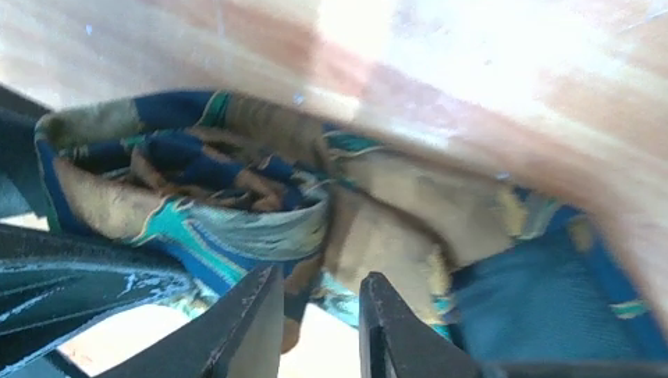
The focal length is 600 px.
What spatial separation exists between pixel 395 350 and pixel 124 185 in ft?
0.358

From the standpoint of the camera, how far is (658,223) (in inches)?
5.63

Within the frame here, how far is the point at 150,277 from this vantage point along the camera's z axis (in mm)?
183

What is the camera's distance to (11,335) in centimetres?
18.6

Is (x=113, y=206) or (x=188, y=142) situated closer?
(x=113, y=206)

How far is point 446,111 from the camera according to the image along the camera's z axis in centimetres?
16.4

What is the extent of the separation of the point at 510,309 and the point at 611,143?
0.161ft

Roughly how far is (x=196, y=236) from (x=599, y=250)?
108 mm

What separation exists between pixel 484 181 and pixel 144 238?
0.098m

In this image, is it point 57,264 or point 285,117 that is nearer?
point 57,264

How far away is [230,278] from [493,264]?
0.076 m

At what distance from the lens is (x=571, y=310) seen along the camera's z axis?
149 mm

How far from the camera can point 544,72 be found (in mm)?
145

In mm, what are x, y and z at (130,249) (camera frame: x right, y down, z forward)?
(-60, 18, 176)

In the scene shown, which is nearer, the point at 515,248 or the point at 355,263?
the point at 515,248

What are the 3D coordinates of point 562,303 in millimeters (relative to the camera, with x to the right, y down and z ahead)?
(58, 29, 150)

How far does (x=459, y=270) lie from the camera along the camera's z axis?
16.3cm

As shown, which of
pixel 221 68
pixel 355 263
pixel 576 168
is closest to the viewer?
pixel 576 168

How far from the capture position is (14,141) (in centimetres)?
18.8

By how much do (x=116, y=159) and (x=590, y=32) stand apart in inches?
5.48

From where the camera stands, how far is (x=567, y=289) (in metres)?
0.149

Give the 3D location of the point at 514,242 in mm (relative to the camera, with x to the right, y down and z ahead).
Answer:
(47, 14, 154)

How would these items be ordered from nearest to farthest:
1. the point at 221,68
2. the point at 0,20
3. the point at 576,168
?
the point at 576,168, the point at 221,68, the point at 0,20
